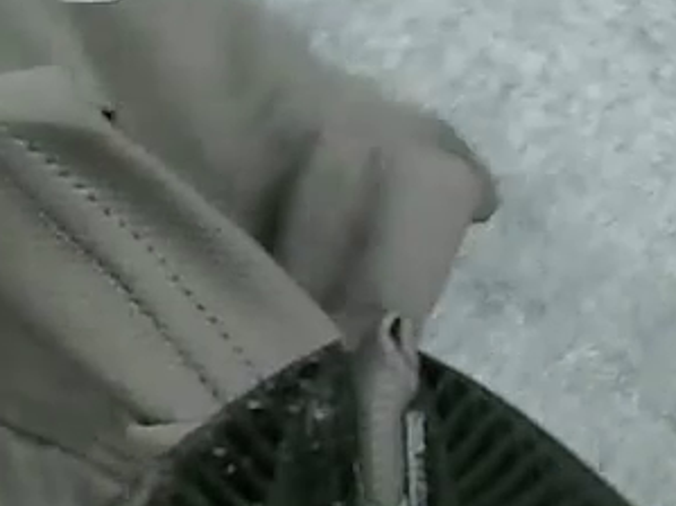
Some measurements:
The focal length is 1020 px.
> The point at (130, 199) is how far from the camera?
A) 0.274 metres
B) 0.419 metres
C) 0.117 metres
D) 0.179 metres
D
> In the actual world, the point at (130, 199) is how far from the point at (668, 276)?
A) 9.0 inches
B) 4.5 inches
A
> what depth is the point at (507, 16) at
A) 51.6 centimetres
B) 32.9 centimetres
B
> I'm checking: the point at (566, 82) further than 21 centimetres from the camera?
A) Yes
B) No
A
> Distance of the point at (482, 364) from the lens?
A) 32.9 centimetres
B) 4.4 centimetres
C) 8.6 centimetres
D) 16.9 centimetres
A
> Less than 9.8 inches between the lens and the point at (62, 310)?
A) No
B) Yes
B
